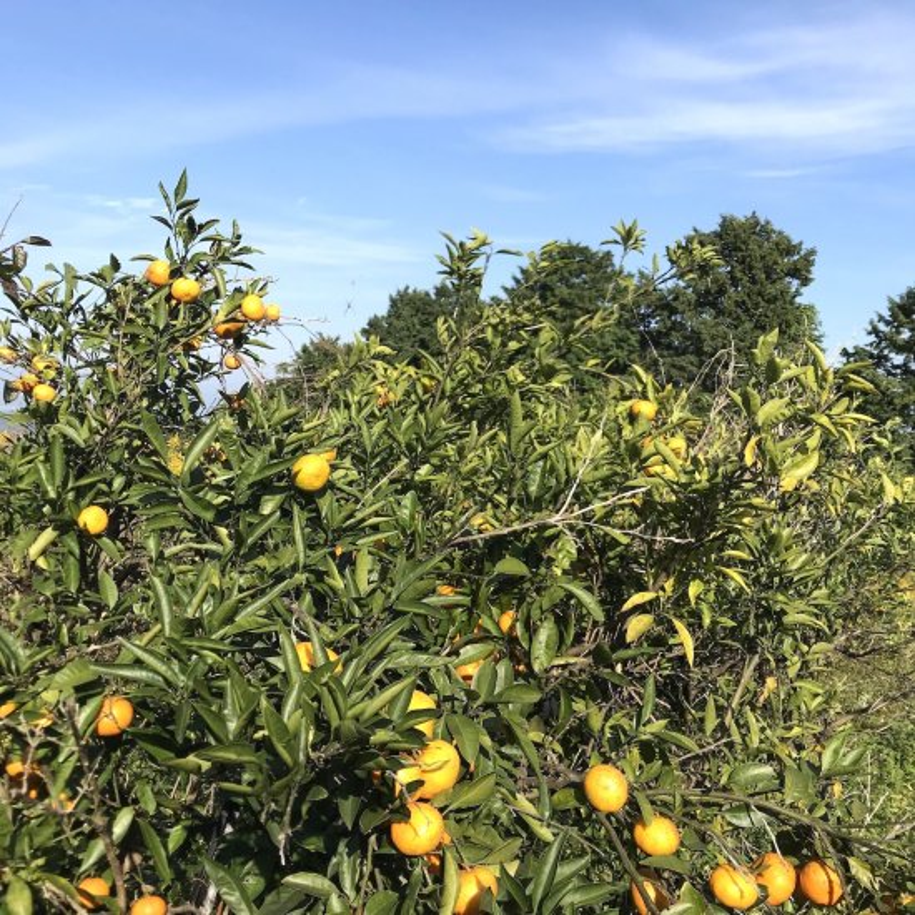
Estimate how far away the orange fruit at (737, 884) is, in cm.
145.8
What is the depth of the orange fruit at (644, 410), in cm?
244.5
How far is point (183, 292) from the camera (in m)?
2.430
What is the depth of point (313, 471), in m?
1.777
